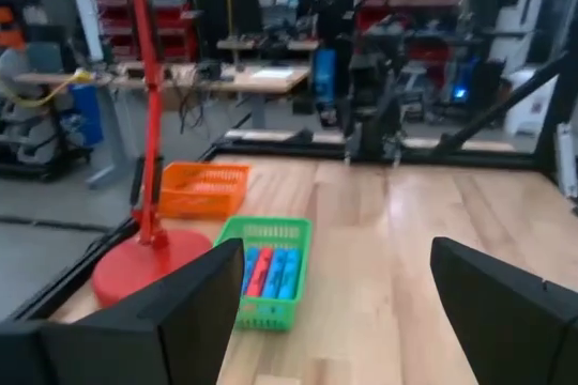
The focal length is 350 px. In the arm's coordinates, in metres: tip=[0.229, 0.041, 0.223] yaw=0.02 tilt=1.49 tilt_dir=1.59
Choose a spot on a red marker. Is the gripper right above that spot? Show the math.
Red marker: at (260, 272)
Going straight down, the gripper lands: below the image
Gap right in the image ≈ -0.072 m
Gap up in the image ≈ 0.258 m
Image right, in the arm's axes = (cos(yaw), sin(yaw)) = (cos(0.02), sin(0.02)) = (1.000, 0.020)
Image up, in the arm's axes = (-sin(yaw), cos(yaw)) = (-0.020, 1.000)
Move = gap right * image right + gap up * image up = -0.072 * (1.000, 0.020) + 0.258 * (-0.020, 1.000) = (-0.077, 0.257) m
New position = tip + move = (0.229, 0.041) + (-0.077, 0.257) = (0.152, 0.298) m
Distance to move = sqrt((-0.077)^2 + 0.257^2) = 0.268 m
Lined up (within 0.02 m)? 0.268 >= 0.02, so no
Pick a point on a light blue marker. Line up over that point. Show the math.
Light blue marker: at (254, 251)
Going straight down, the gripper lands: below the image
Gap right in the image ≈ -0.086 m
Gap up in the image ≈ 0.299 m
Image right, in the arm's axes = (cos(yaw), sin(yaw)) = (cos(0.02), sin(0.02)) = (1.000, 0.020)
Image up, in the arm's axes = (-sin(yaw), cos(yaw)) = (-0.020, 1.000)
Move = gap right * image right + gap up * image up = -0.086 * (1.000, 0.020) + 0.299 * (-0.020, 1.000) = (-0.092, 0.297) m
New position = tip + move = (0.229, 0.041) + (-0.092, 0.297) = (0.137, 0.338) m
Distance to move = sqrt((-0.092)^2 + 0.297^2) = 0.311 m
Lined up before the move (within 0.02 m)? 0.311 >= 0.02, so no
